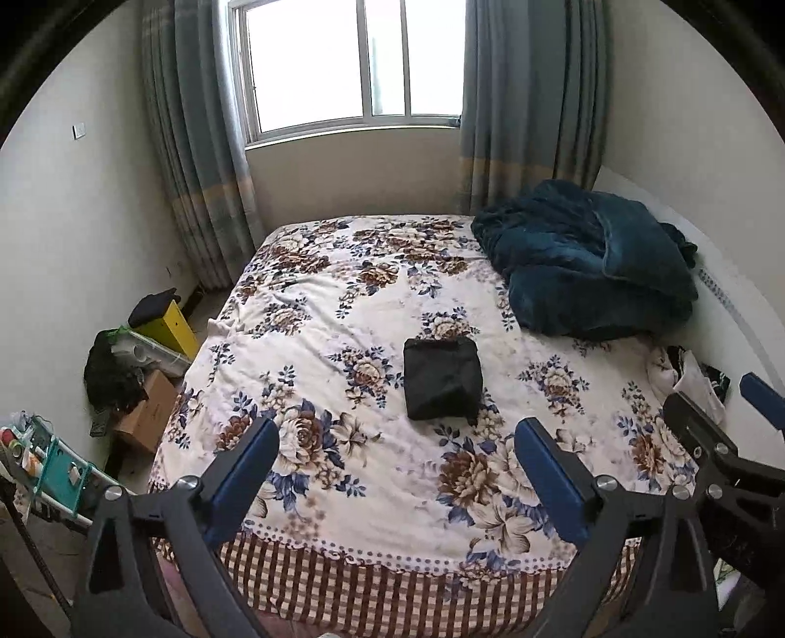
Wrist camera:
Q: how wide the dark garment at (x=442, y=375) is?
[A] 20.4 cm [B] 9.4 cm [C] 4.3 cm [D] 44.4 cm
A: [A]
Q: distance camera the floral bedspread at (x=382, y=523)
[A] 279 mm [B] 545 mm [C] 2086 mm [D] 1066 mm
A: [B]
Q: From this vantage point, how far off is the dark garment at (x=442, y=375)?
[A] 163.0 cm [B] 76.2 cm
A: [B]
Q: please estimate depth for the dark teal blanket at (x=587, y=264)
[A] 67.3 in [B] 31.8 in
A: [B]
